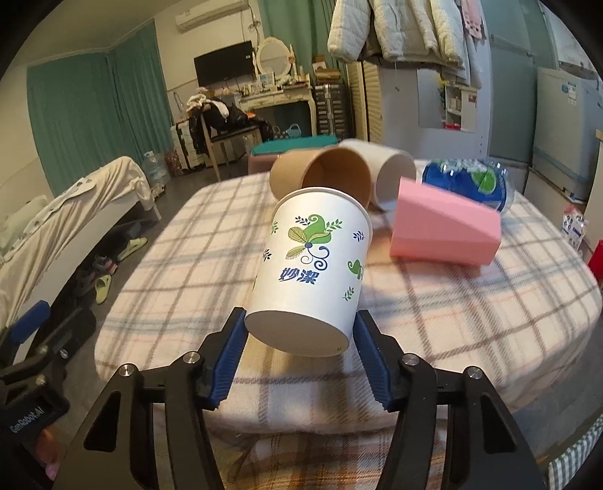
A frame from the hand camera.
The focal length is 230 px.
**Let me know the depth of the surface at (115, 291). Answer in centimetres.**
Roughly 99.0 cm.

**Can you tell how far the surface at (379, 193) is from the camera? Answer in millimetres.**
245 mm.

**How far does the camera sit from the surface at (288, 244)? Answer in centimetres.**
Depth: 11.1 cm.

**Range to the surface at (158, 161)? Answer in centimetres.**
Maybe 224.3 cm.

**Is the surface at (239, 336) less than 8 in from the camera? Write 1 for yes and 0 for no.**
1

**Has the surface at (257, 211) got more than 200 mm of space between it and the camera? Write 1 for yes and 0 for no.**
1

